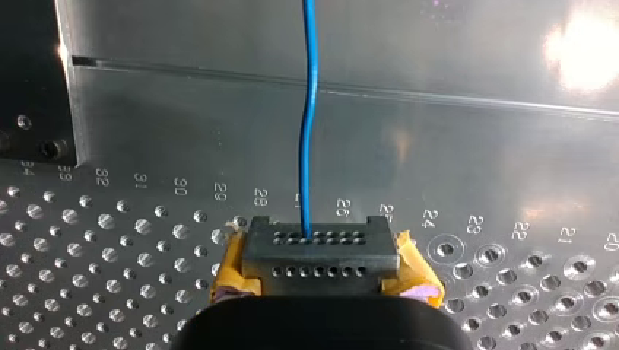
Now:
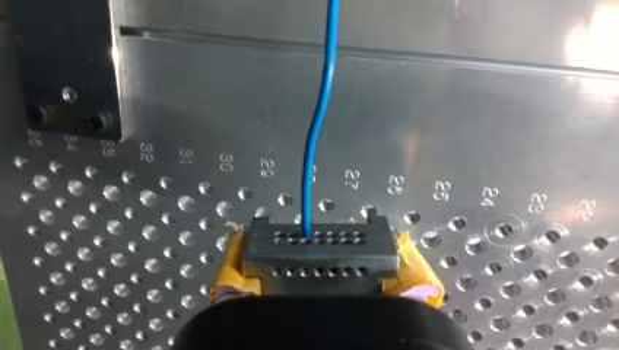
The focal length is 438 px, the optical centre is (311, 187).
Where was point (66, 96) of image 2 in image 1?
[21, 124]
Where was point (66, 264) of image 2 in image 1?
[28, 286]
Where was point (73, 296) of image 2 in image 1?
[37, 317]
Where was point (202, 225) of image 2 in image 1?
[159, 247]
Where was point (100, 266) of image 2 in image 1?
[62, 287]
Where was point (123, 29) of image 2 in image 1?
[75, 59]
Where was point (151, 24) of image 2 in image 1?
[103, 54]
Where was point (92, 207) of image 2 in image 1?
[52, 230]
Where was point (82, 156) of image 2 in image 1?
[40, 181]
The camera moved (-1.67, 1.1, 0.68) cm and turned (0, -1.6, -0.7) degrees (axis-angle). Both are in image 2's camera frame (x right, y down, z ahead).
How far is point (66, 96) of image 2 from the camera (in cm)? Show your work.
Match in image 1: (21, 124)
Lens distortion: small
With the camera's turn undone = (21, 124) rotated by (0, 1.6, 0.7) degrees = (39, 122)
Disparity in x = 39 - 66 = -27 px
Pixels from centre = 39 - 311 = -272 px
Depth = (focal length · move right - pixels from centre · move ahead) / disparity = (438 · (-1.67) - (-272) · 0.68) / (-27) = (-731.46 - (-184.96)) / (-27) = -546.5 / (-27) = 20.2 cm
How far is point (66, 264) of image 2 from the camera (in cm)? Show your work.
Match in image 1: (28, 286)
Lens distortion: small
With the camera's turn undone = (28, 286) rotated by (0, 1.6, 0.7) degrees = (44, 281)
Disparity in x = 44 - 66 = -22 px
Pixels from centre = 44 - 311 = -267 px
Depth = (focal length · move right - pixels from centre · move ahead) / disparity = (438 · (-1.67) - (-267) · 0.68) / (-22) = (-731.46 - (-181.56)) / (-22) = -549.9 / (-22) = 25.0 cm
